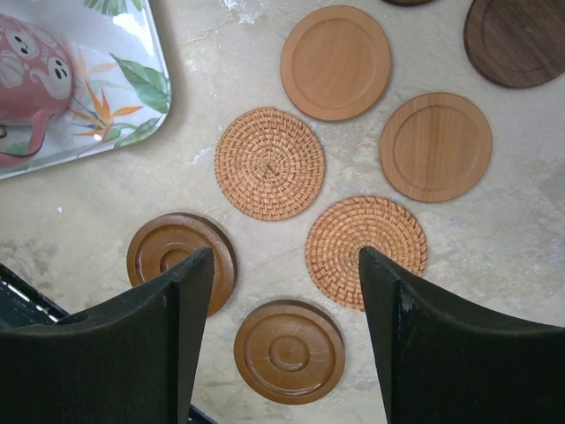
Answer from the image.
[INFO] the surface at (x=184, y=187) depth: 328 millimeters.
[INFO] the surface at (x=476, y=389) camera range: 61 millimeters.
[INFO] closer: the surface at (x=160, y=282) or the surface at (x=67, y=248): The surface at (x=160, y=282).
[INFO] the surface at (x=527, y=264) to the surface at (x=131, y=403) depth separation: 226 millimeters.
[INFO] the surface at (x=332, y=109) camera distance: 290 millimeters.
